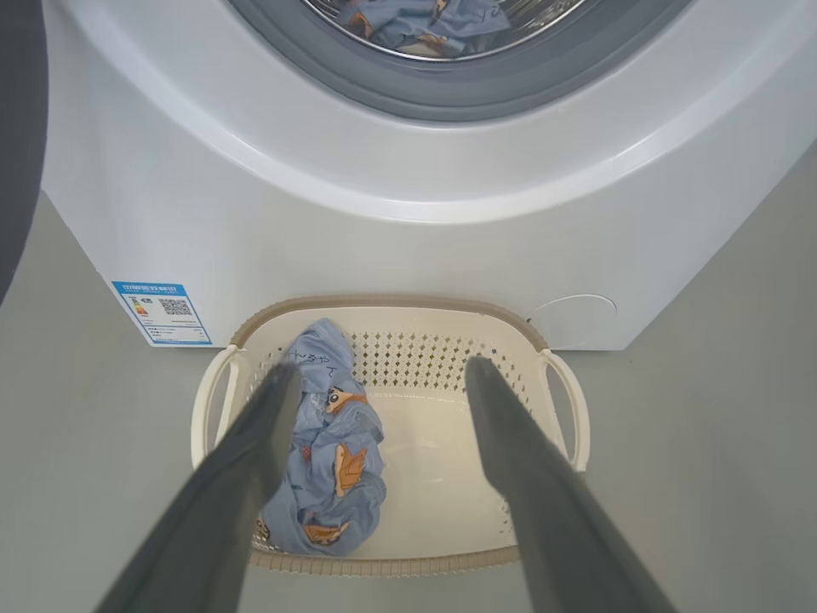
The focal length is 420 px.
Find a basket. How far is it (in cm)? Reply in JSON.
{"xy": [446, 533], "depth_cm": 35.0}
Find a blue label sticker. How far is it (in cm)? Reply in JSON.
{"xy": [158, 300], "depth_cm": 35.9}
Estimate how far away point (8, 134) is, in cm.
17.5
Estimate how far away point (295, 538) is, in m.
0.310
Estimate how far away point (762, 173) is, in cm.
27.2
